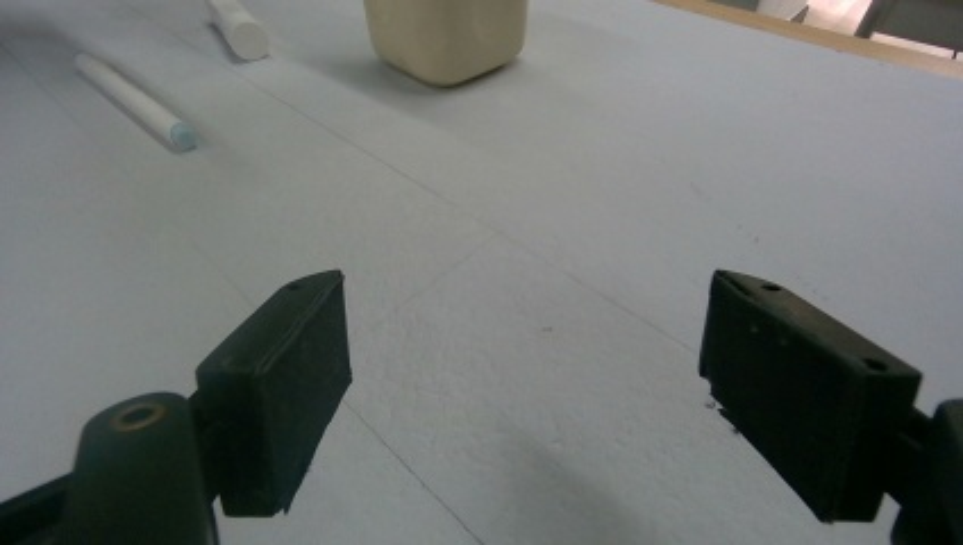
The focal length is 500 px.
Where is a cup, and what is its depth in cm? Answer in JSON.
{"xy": [448, 35], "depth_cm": 26.7}
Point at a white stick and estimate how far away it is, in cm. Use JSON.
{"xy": [128, 103], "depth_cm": 27.4}
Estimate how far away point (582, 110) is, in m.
0.28
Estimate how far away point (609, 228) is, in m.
0.21
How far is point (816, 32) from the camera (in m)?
0.41
